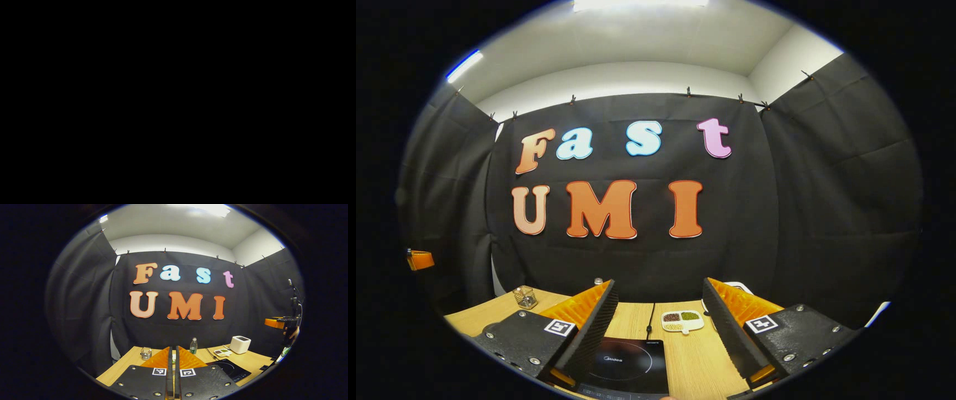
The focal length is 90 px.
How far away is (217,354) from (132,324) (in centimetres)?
90.2

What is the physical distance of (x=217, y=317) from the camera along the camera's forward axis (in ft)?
2.686

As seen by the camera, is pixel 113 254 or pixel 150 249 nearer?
pixel 113 254

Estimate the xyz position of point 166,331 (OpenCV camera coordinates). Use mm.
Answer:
(-67, 317, 830)

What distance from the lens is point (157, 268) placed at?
0.927 metres

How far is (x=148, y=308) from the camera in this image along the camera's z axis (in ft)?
2.833

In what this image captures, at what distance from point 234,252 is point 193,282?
4.752ft

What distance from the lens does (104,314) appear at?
0.680m

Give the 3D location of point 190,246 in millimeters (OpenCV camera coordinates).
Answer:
(283, -1063, 1142)

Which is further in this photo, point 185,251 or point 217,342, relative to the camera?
point 185,251

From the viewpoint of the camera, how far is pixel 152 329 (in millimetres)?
838

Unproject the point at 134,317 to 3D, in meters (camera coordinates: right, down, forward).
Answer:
(-0.423, 0.180, 0.857)

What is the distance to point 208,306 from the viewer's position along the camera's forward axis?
2.765 feet

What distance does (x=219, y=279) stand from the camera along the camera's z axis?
89.0cm

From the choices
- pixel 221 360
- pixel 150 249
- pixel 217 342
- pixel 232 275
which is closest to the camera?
pixel 221 360

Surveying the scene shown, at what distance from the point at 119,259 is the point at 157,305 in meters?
0.930

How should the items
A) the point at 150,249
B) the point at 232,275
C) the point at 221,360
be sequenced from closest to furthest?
the point at 221,360
the point at 232,275
the point at 150,249

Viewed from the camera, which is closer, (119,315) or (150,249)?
(119,315)

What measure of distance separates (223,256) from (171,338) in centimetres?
161.9

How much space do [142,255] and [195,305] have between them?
3.194 ft

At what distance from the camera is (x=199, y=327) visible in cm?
81.6

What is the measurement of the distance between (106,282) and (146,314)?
0.644 m

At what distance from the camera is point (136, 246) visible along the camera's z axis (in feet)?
3.346
